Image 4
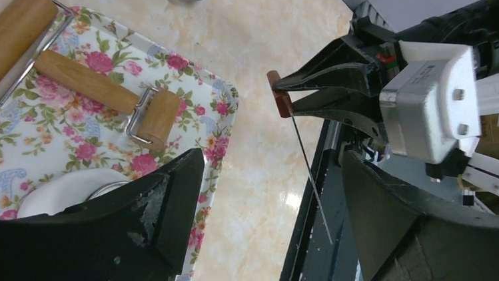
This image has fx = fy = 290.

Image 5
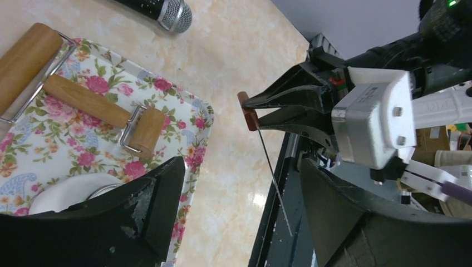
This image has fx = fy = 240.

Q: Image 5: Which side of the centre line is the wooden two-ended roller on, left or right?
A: Left.
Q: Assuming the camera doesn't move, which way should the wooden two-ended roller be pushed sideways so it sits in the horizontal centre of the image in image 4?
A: Right.
